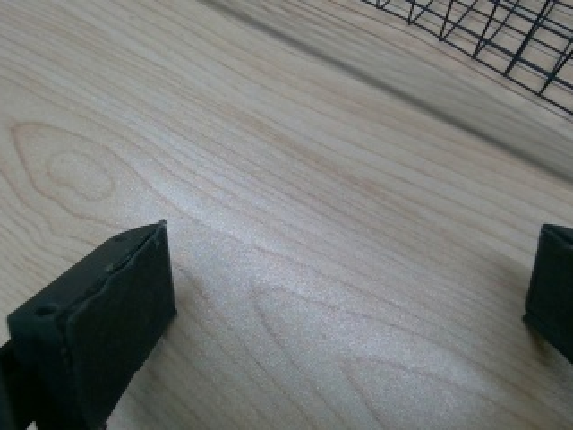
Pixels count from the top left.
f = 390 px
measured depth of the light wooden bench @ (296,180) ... 115 millimetres
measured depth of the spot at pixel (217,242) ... 108 millimetres
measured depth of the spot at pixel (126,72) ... 140 millimetres
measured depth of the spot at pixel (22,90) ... 139 millimetres
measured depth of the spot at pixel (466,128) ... 119 millimetres
